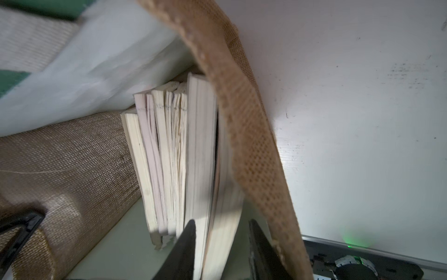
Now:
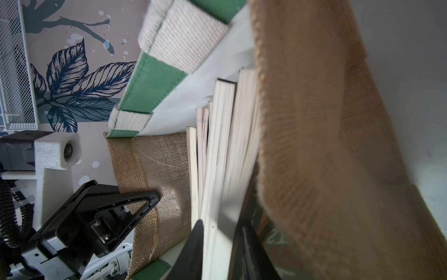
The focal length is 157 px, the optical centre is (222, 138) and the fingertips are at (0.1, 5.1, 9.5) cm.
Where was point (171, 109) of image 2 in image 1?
[22, 104]
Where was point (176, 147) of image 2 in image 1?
[51, 144]
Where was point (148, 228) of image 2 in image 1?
[35, 257]
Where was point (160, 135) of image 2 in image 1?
[14, 134]
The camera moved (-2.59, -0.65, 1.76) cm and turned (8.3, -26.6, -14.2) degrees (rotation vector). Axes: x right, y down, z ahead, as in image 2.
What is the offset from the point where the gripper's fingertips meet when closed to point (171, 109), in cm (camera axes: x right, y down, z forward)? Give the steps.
Same point in image 1: (22, 104)
Lens distortion: small, but non-square pixels can throw off triangulation
Depth by eye ≈ 16.0 cm
Right of the camera ≈ -5.1 cm
Down from the camera ≈ -2.8 cm
Offset = (right, down, depth) - fingertips = (-5.1, -2.8, 16.0) - (0.1, 5.1, 9.5) = (-5.2, -7.9, 6.5) cm
Between the fingers? no
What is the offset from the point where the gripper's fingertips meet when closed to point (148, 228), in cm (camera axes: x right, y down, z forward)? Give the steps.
Same point in image 1: (35, 257)
Lens distortion: small, but non-square pixels can throw off triangulation
Depth by eye ≈ 21.8 cm
Right of the camera ≈ -10.3 cm
Down from the camera ≈ 11.7 cm
Offset = (right, down, depth) - fingertips = (-10.3, 11.7, 21.8) - (0.1, 5.1, 9.5) = (-10.4, 6.6, 12.3) cm
Between the fingers? no
